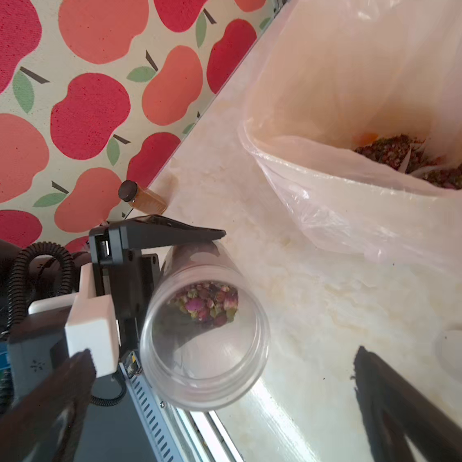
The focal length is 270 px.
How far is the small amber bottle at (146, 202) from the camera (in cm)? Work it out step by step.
Physical size ≈ 11.1 cm
Edge pixels: (120, 187), (163, 211)
Size in pixels = √((163 − 120)² + (211 − 187)²) = 49 px
Depth = focal length × physical size / size in pixels = 270 × 11.1 / 49 = 61.2 cm
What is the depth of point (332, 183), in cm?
20.3
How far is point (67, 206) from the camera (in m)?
0.671
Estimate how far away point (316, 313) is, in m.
0.420
